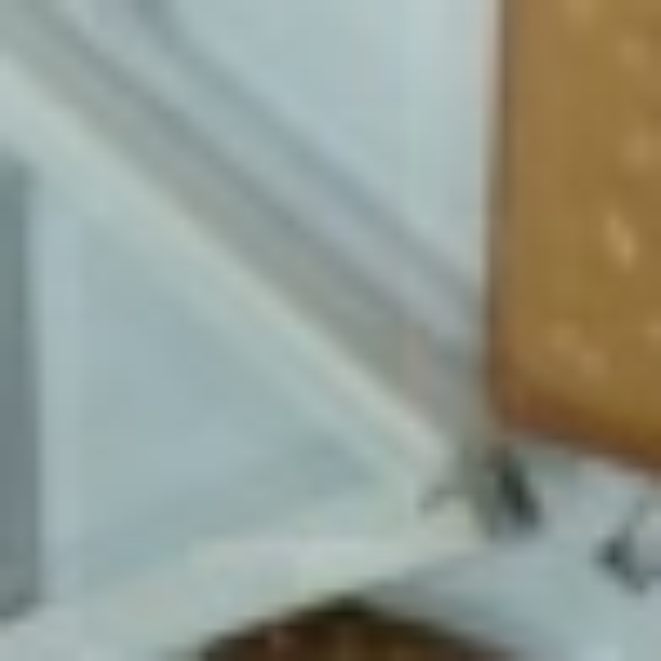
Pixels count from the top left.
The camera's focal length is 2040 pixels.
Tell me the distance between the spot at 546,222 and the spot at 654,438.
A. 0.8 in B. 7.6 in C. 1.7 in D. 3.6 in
A
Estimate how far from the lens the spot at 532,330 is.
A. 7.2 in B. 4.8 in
A
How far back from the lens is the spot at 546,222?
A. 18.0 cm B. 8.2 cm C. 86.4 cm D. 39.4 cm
A
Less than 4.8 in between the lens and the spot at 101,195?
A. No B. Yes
A
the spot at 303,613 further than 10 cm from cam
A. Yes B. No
A
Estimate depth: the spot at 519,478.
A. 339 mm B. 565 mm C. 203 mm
C
